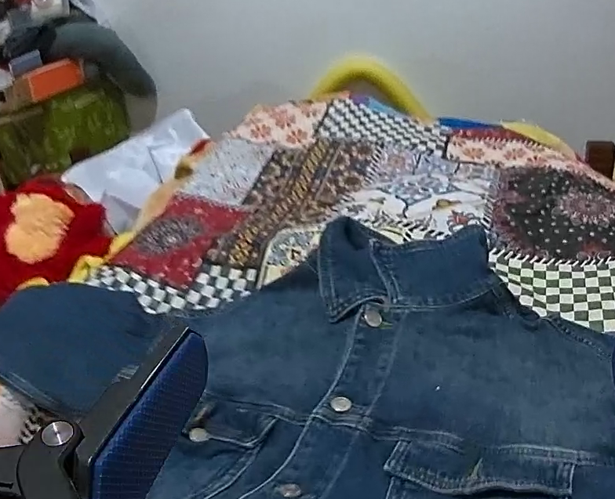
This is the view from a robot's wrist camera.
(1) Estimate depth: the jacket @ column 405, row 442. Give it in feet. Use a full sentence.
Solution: The jacket @ column 405, row 442 has a depth from the camera of 1.1 feet.
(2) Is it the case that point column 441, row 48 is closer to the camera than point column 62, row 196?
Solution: No
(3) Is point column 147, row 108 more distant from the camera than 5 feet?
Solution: Yes
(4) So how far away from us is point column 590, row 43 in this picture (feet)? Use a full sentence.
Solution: The camera sees point column 590, row 43 at a depth of 4.2 feet.
